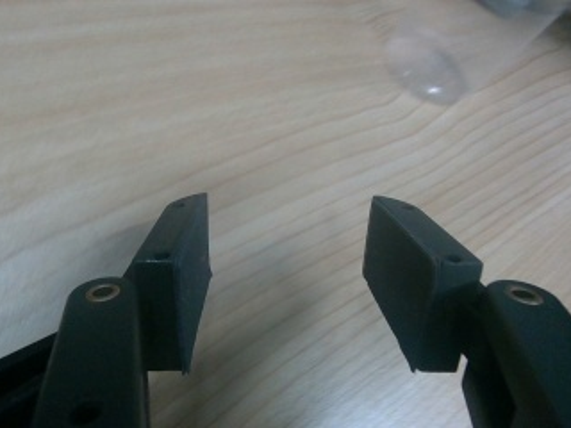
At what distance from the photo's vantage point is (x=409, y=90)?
19.0 centimetres

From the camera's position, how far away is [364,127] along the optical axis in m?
0.168

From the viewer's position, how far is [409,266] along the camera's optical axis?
0.085 m

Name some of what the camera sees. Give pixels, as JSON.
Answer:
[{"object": "clear plastic cup", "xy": [455, 54]}]

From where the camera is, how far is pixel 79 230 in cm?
10.9

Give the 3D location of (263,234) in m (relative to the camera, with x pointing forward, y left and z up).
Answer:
(0.129, 0.008, -0.007)

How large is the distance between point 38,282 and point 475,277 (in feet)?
0.347

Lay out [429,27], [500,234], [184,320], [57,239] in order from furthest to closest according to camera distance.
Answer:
[429,27], [500,234], [57,239], [184,320]

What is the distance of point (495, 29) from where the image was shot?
0.810 ft

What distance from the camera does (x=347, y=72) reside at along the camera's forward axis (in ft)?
0.596

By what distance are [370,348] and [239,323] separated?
0.137 ft

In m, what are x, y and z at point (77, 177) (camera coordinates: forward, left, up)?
(0.117, 0.066, 0.012)

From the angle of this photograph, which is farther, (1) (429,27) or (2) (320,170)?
(1) (429,27)

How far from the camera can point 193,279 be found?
0.081 metres

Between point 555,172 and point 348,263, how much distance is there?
130 mm

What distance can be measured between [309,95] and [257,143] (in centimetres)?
3.8

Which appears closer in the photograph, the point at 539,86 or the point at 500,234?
the point at 500,234

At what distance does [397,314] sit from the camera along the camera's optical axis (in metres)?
0.090
